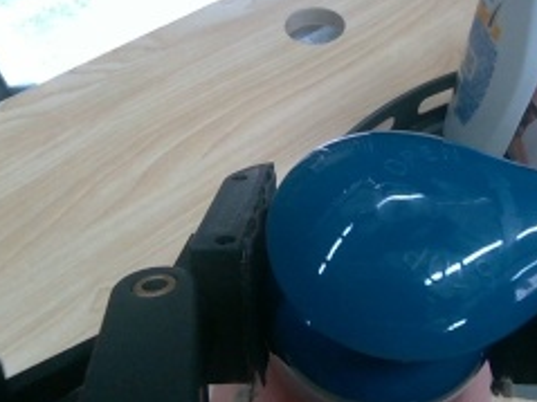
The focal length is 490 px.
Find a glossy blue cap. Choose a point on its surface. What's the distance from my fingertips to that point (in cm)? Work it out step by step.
Where the fingertips would meet: pixel (363, 221), depth ≈ 11.4 cm
Glossy blue cap: pixel (441, 241), depth ≈ 7.0 cm
Forward = object depth − fingertip depth = 7.0 − 11.4 = -4.4 cm
Right of the fingertips ≈ 0.8 cm
Down from the fingertips ≈ 0.0 cm
Distance = √(forward² + right² + down²) = √((-4.4)² + 0.8² + 0.0²) = 4.5 cm
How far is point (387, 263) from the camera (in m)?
0.069
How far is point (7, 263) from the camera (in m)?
0.279
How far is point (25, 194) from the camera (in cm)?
30.8
